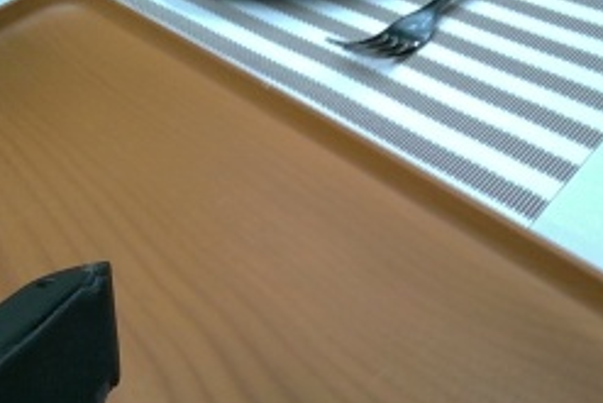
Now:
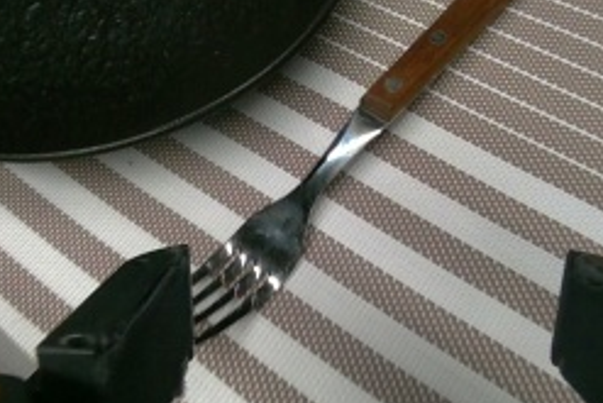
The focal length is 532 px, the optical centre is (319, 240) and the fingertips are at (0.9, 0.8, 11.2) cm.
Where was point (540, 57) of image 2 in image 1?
out of view
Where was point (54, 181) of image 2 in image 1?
[249, 4]
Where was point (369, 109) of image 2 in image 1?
out of view
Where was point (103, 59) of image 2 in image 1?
out of view
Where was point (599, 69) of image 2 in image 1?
out of view
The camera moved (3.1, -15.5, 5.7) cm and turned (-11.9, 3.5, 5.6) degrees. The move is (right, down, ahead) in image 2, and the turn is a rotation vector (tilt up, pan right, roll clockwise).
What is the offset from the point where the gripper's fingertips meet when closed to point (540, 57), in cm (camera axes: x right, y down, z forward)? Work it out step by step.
Match in image 1: out of view, so can't triangulate
Depth ≈ 19.9 cm
Right of the camera = (x - centre x) × depth / focal length = (540 - 319) × 19.9 / 532 = 8.3 cm
Down from the camera = (y - centre y) × depth / focal length = (57 - 240) × 19.9 / 532 = -6.8 cm
Offset = (right, down, depth) - fingertips = (8.3, -6.8, 19.9) - (0.9, 0.8, 11.2) = (7.4, -7.6, 8.7) cm
Between the fingers? no
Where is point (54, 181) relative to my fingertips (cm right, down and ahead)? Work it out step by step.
Match in image 1: (249, 4)
Lens distortion: small
Corrected for the turn = (249, 4) rotated by (11.9, -3.5, -5.6) degrees = (173, -137)
Disparity in y = -137 - 181 = -318 px
Pixels from centre = -137 - 240 = -377 px
Depth = (focal length × move down - pixels from centre × move ahead) / disparity = (532 × (-15.5) - (-377) × 5.7) / (-318) = (-8246 - (-2148.9)) / (-318) = -6097.1 / (-318) = 19.2 cm
Right of the camera = (x - centre x) × depth / focal length = (54 - 319) × 19.2 / 532 = -9.6 cm
Down from the camera = (y - centre y) × depth / focal length = (181 - 240) × 19.2 / 532 = -2.1 cm
Offset = (right, down, depth) - fingertips = (-9.6, -2.1, 19.2) - (0.9, 0.8, 11.2) = (-10.5, -2.9, 8.0) cm
Between the fingers? no
